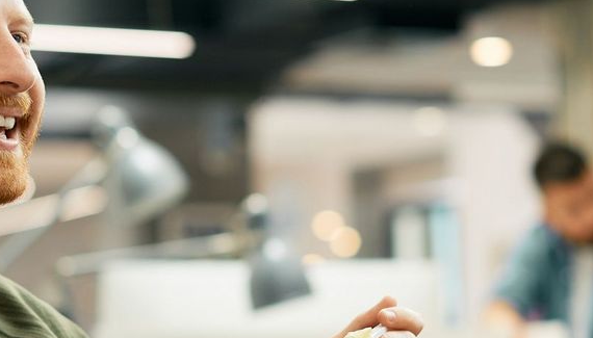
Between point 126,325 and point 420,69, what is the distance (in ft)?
21.5

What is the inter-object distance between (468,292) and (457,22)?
9.99ft

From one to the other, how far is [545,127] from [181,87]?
3072mm

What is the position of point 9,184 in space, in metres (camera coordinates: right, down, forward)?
(-0.27, 0.01, 1.21)

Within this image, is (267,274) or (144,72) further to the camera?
(144,72)

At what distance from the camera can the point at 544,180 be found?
179 inches

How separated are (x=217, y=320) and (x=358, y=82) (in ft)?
21.1

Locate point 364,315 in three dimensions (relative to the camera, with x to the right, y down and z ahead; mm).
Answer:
(68, 147, 1301)

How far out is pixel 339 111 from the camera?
978 cm

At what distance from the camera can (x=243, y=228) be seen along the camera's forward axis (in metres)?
3.46

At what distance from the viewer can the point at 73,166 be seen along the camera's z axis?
915 centimetres

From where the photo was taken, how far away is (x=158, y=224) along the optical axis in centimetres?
953

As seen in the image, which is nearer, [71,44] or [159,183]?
[159,183]

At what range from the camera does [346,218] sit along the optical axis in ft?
37.6

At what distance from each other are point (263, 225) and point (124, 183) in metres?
0.77

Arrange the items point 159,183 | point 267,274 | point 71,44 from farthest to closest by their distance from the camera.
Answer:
point 71,44
point 159,183
point 267,274

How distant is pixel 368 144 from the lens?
35.9 ft

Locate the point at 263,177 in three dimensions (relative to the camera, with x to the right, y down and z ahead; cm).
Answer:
(-24, 6, 953)

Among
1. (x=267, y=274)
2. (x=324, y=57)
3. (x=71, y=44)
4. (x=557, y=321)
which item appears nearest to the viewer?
(x=267, y=274)

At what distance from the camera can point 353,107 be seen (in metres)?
9.84

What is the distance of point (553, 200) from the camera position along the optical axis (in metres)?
4.54

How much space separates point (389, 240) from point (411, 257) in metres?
0.36
